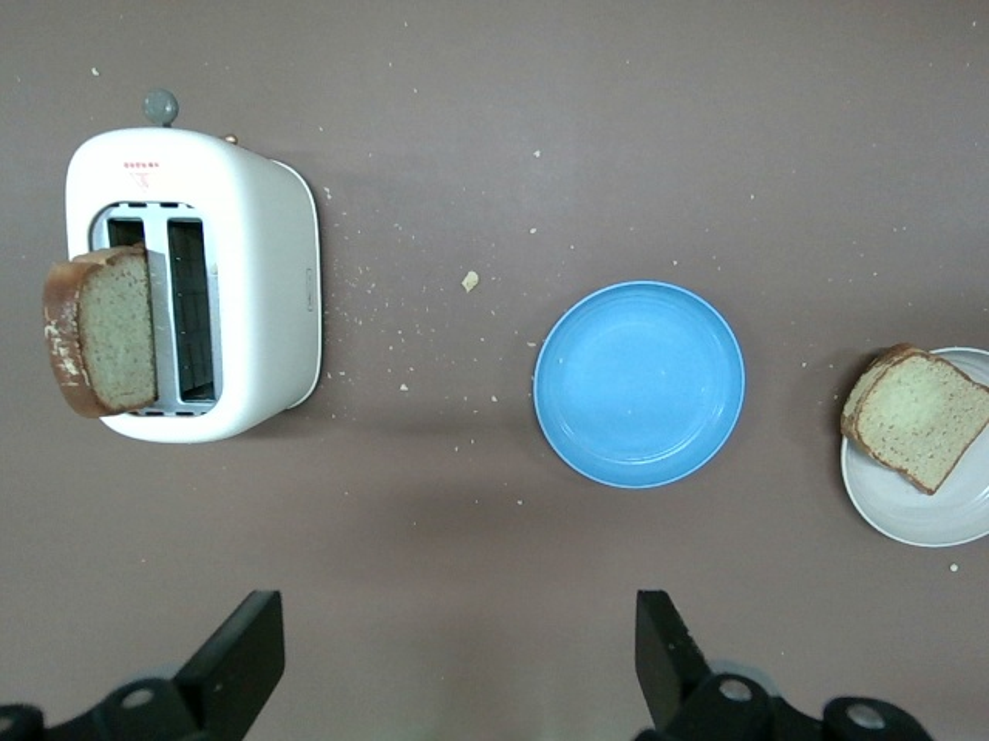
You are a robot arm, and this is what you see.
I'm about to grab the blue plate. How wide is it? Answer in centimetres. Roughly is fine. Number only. 20
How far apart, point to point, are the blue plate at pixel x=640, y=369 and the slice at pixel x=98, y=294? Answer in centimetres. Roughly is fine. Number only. 44
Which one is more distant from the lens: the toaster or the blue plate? blue plate
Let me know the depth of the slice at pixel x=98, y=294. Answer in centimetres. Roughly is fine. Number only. 36
